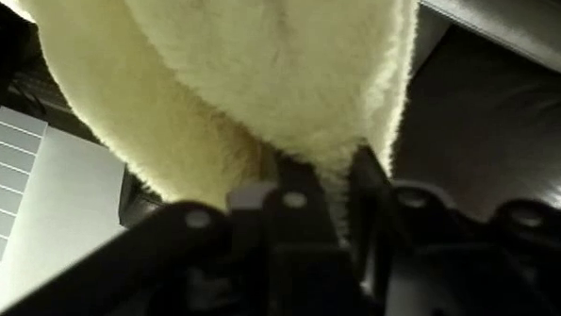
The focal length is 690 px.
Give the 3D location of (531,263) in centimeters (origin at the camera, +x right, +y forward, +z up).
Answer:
(4.1, 12.4, -1.7)

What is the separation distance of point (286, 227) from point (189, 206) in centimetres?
1.7

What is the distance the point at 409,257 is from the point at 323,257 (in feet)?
0.07

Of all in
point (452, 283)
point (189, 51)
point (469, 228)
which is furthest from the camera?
point (189, 51)

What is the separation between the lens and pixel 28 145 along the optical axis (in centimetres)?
173.6

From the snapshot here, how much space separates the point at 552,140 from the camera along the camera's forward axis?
1.30 m

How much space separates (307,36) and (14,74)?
161.5cm

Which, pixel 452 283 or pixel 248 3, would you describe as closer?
pixel 452 283

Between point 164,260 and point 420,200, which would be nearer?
point 164,260

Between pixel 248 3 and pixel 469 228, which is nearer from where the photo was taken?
pixel 469 228

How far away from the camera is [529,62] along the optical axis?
1336 millimetres

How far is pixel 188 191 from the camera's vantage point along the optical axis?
0.550ft

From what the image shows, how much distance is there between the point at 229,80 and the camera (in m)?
0.16

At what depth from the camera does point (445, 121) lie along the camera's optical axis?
1.45 m

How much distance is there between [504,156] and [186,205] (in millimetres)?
1306

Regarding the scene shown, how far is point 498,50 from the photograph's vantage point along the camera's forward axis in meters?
1.39

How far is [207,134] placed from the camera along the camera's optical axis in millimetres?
165

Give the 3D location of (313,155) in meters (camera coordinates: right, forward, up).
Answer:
(0.007, 0.158, 0.001)

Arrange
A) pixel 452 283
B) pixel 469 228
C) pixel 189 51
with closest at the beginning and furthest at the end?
pixel 452 283 → pixel 469 228 → pixel 189 51

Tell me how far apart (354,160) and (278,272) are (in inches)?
2.35

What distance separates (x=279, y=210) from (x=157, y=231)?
23 mm

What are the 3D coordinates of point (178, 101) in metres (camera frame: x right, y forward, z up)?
(-0.025, 0.165, 0.014)

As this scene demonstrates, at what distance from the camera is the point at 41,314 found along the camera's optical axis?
0.311 ft
